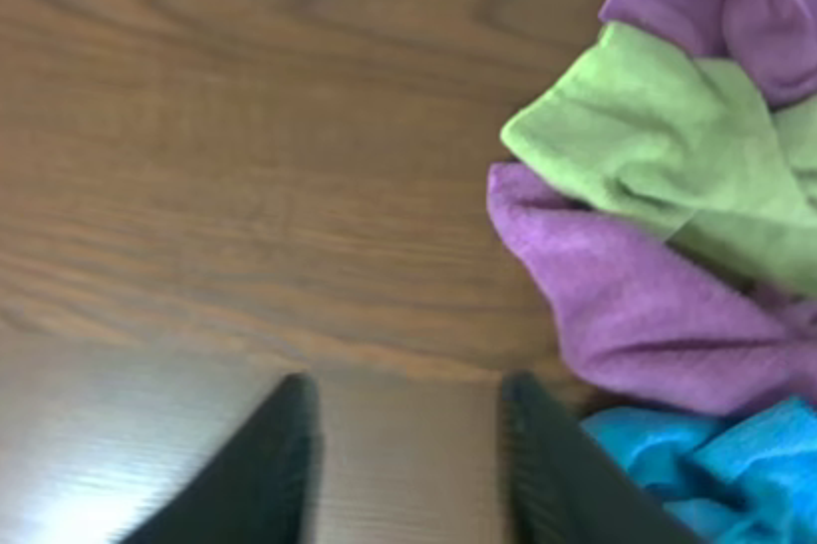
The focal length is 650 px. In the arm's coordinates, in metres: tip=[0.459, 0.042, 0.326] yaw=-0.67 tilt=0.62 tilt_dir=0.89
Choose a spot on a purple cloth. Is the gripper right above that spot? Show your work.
Purple cloth: at (696, 347)
Where the gripper would land: (398, 334)
Gap right in the image: about 0.175 m
Gap up in the image: about -0.005 m
Image right, in the arm's axes = (cos(yaw), sin(yaw)) = (cos(-0.67), sin(-0.67)) = (0.784, -0.621)
Image up, in the arm's axes = (-sin(yaw), cos(yaw)) = (0.621, 0.784)
Move = gap right * image right + gap up * image up = 0.175 * (0.784, -0.621) + (-0.005) * (0.621, 0.784) = (0.134, -0.113) m
New position = tip + move = (0.459, 0.042) + (0.134, -0.113) = (0.593, -0.071) m
Distance to move = sqrt(0.134^2 + (-0.113)^2) = 0.175 m
Lined up (within 0.02 m)? 0.175 >= 0.02, so no
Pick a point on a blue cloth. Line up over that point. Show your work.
Blue cloth: at (750, 477)
Where the gripper would land: (398, 334)
Gap right in the image: about 0.204 m
Gap up in the image: about -0.077 m
Image right, in the arm's axes = (cos(yaw), sin(yaw)) = (cos(-0.67), sin(-0.67)) = (0.784, -0.621)
Image up, in the arm's axes = (-sin(yaw), cos(yaw)) = (0.621, 0.784)
Move = gap right * image right + gap up * image up = 0.204 * (0.784, -0.621) + (-0.077) * (0.621, 0.784) = (0.112, -0.187) m
New position = tip + move = (0.459, 0.042) + (0.112, -0.187) = (0.571, -0.145) m
Distance to move = sqrt(0.112^2 + (-0.187)^2) = 0.218 m
Lined up to begin with (within 0.02 m)? 0.218 >= 0.02, so no
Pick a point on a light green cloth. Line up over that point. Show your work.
Light green cloth: at (652, 136)
Where the gripper would land: (398, 334)
Gap right in the image: about 0.161 m
Gap up in the image: about 0.125 m
Image right, in the arm's axes = (cos(yaw), sin(yaw)) = (cos(-0.67), sin(-0.67)) = (0.784, -0.621)
Image up, in the arm's axes = (-sin(yaw), cos(yaw)) = (0.621, 0.784)
Move = gap right * image right + gap up * image up = 0.161 * (0.784, -0.621) + 0.125 * (0.621, 0.784) = (0.204, -0.002) m
New position = tip + move = (0.459, 0.042) + (0.204, -0.002) = (0.663, 0.040) m
Distance to move = sqrt(0.204^2 + (-0.002)^2) = 0.204 m
Lined up to begin with (within 0.02 m)? 0.204 >= 0.02, so no
